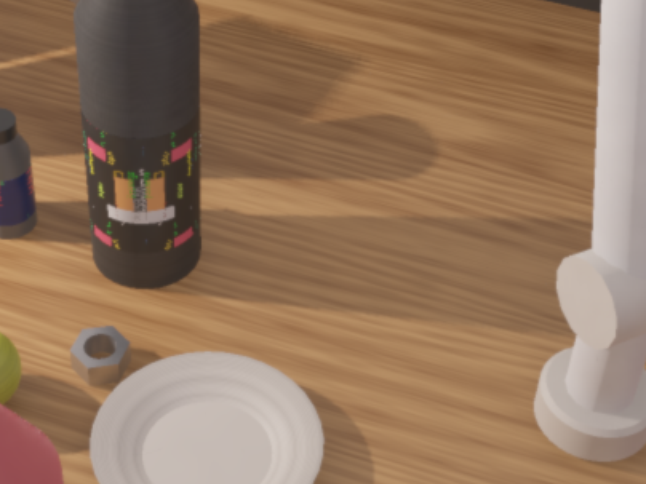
Let me know the depth of the spot at <578, 83>. Report lengths in m.
=> 1.323 m
How far is the spot at <221, 406> from where the picture was taken (m)?
=> 1.015 m
does the camera sit more than 0.7 m from the bottle located at <139, 109>
=> yes
how far away is the nut located at <101, 344> from the camera in this shot
Report lengths in m.
=> 1.045 m
From the camera, how far is the spot at <243, 307> (m)?
=> 1.092 m
What's the distance to the spot at <154, 270> from the camera position (m)?
=> 1.088 m
For this image, determine the depth of the spot at <350, 0>. Report lengths in m.
=> 1.404 m
